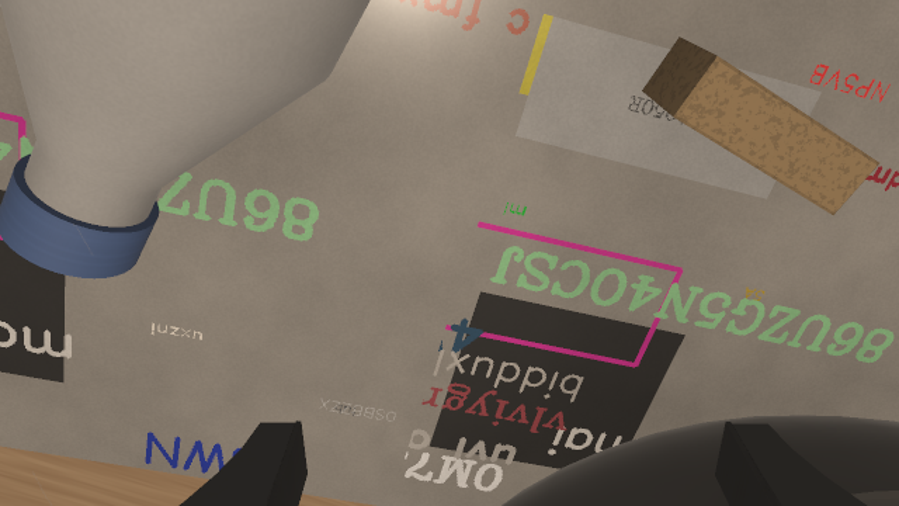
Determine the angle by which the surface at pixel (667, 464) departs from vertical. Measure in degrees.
19 deg

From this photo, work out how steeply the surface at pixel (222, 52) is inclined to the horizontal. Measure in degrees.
28 deg

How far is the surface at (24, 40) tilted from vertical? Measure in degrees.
49 deg

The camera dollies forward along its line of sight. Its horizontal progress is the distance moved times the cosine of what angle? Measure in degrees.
63 deg

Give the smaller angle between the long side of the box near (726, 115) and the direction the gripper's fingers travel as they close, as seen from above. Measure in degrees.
30 deg

